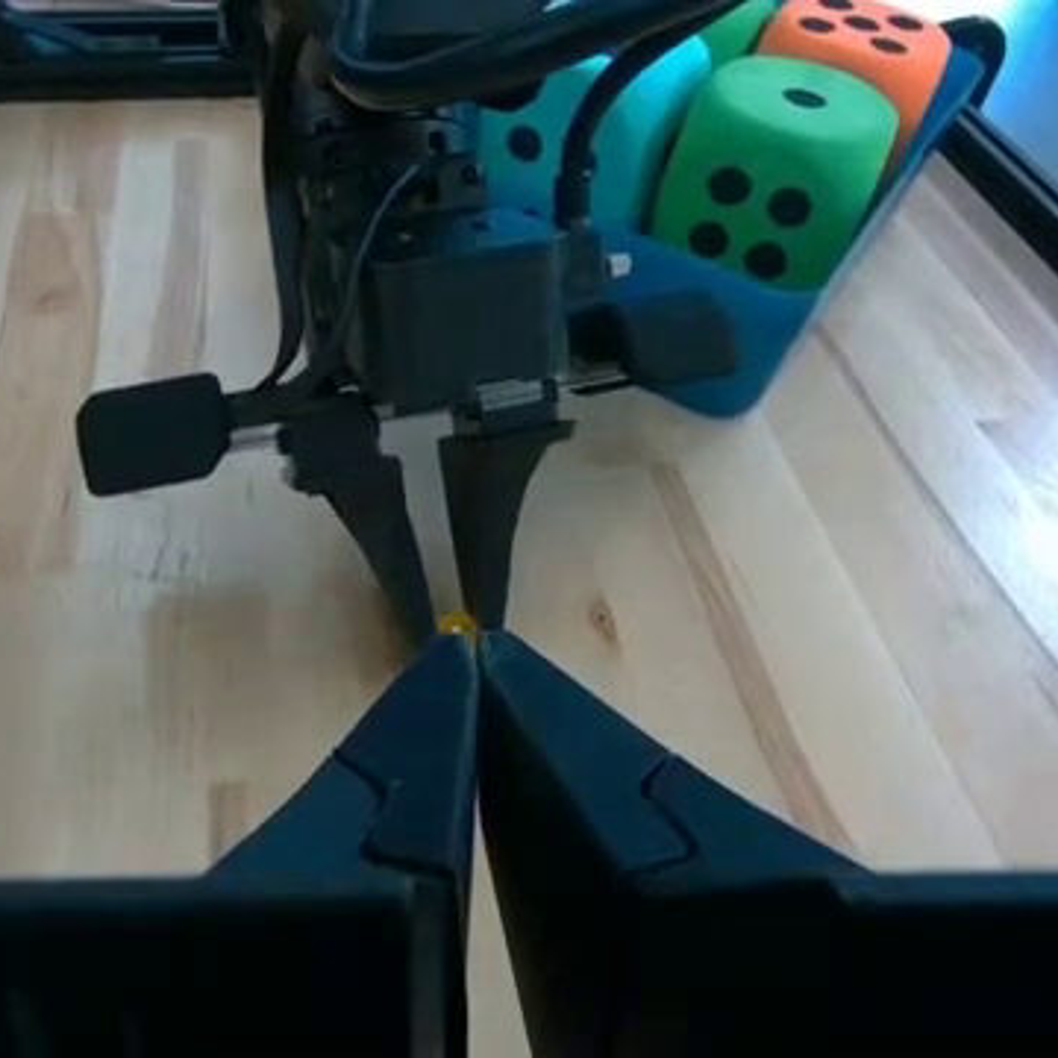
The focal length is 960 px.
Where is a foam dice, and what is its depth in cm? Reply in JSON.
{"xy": [774, 166], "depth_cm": 37.1}
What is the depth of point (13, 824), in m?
0.26
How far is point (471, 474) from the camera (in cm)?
27.8
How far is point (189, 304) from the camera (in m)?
0.41
